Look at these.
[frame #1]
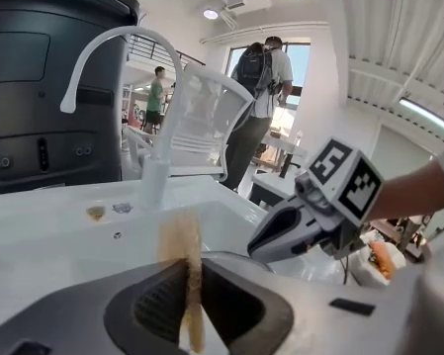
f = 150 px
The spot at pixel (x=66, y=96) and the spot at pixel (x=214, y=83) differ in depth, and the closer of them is the spot at pixel (x=66, y=96).
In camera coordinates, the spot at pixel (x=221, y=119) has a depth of 774 millimeters.
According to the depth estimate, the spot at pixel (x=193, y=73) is 502 millimeters from the camera.
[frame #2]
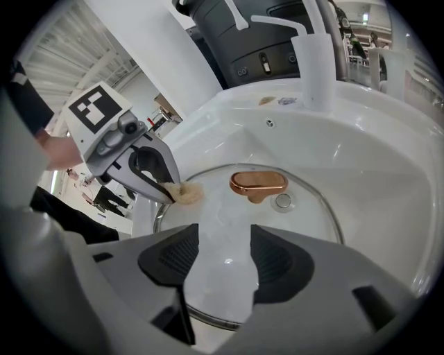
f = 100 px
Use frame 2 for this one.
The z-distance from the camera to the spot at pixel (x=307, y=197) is 199 millimeters.
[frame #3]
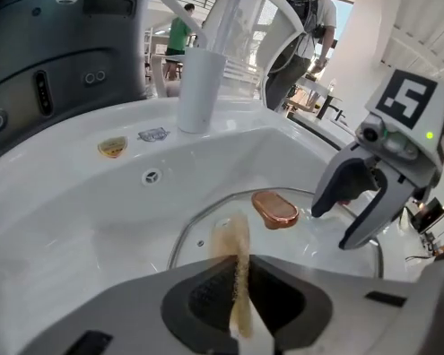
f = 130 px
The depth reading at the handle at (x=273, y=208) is 142 millimeters.
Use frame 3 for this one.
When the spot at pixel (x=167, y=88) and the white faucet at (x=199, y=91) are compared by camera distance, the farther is the spot at pixel (x=167, y=88).
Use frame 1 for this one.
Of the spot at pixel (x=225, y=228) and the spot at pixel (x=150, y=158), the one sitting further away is the spot at pixel (x=225, y=228).
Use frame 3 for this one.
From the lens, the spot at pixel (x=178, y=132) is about 196 millimeters away.
